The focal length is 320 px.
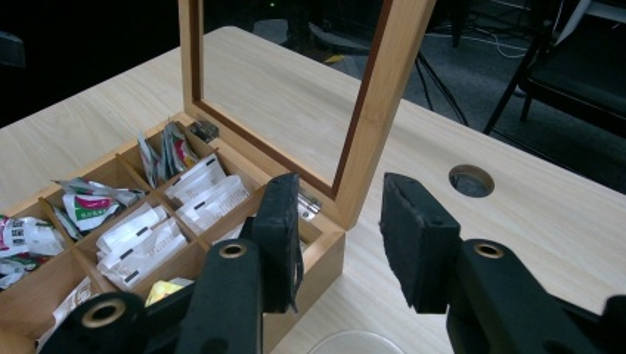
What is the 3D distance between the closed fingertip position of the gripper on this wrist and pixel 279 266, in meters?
0.045

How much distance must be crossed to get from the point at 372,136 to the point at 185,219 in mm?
172

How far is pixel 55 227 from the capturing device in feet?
0.897

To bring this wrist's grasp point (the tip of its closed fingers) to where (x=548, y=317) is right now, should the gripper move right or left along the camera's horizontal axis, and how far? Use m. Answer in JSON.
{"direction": "right", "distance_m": 0.028}

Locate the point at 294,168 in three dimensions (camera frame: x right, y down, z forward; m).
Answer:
(-0.015, -0.006, 0.266)

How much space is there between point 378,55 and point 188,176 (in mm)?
197

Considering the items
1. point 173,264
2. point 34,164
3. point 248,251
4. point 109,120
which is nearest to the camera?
point 248,251

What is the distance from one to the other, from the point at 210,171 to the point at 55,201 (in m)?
0.137

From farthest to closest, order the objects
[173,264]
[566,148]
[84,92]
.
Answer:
[566,148], [84,92], [173,264]

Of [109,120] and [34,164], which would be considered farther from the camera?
[109,120]

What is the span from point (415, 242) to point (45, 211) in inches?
12.96

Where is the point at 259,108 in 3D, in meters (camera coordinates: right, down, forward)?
(-0.047, -0.060, 0.282)

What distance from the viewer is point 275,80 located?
26.7 cm

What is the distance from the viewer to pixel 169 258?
0.786ft

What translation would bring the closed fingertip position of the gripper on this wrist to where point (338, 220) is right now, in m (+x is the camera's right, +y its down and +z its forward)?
(0.012, 0.027, 0.136)

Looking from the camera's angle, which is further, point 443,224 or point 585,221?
point 585,221

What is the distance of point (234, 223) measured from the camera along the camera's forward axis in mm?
265

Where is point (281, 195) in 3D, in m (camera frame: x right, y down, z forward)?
(-0.008, 0.005, 0.087)

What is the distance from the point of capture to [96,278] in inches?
9.01

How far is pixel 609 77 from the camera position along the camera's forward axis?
2.724 ft

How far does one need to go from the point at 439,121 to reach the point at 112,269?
0.405 meters

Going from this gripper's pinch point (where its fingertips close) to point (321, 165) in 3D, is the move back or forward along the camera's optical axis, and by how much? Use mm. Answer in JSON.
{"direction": "forward", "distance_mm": 141}

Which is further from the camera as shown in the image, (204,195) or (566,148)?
(566,148)

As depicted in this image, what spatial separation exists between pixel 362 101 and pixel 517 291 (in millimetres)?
158

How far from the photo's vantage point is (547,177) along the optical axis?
14.40 inches

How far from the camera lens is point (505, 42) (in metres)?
1.775

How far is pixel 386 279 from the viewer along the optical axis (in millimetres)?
296
